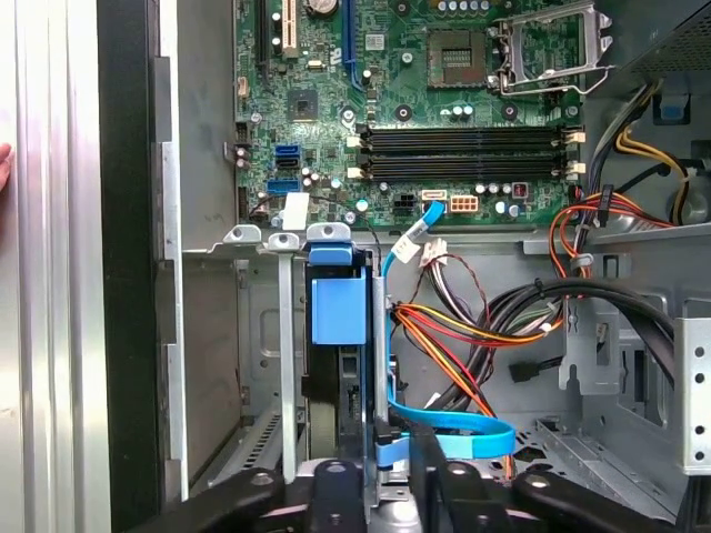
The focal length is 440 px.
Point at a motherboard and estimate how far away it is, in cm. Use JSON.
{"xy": [371, 110], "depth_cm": 31.3}
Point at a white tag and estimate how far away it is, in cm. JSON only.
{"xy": [297, 200], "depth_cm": 26.0}
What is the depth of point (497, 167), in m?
0.31
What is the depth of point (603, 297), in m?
0.24
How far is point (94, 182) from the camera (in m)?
0.34
